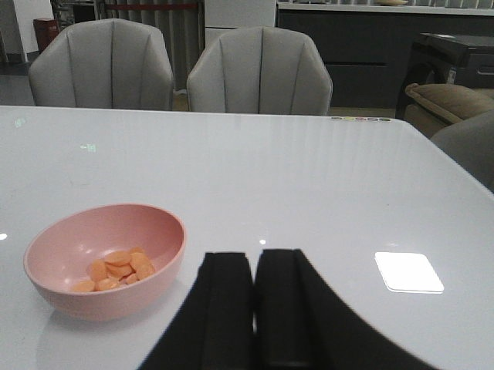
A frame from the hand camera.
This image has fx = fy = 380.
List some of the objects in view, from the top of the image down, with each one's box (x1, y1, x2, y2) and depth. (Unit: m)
- gray chair: [29, 19, 173, 110]; 1.361 m
- gray chair: [188, 27, 333, 115]; 1.318 m
- black washing machine: [395, 33, 494, 119]; 1.599 m
- brown cushion: [405, 83, 494, 124]; 1.378 m
- brown cushion: [404, 104, 450, 138]; 1.471 m
- gray chair: [431, 110, 494, 192]; 0.718 m
- pink bowl: [24, 204, 186, 321]; 0.346 m
- orange carrot slice: [104, 251, 131, 266]; 0.373 m
- white square: [375, 252, 445, 294]; 0.401 m
- orange carrot slice: [90, 259, 107, 282]; 0.361 m
- orange carrot slice: [136, 264, 155, 281]; 0.363 m
- orange carrot slice: [96, 278, 120, 291]; 0.350 m
- orange carrot slice: [70, 280, 96, 292]; 0.348 m

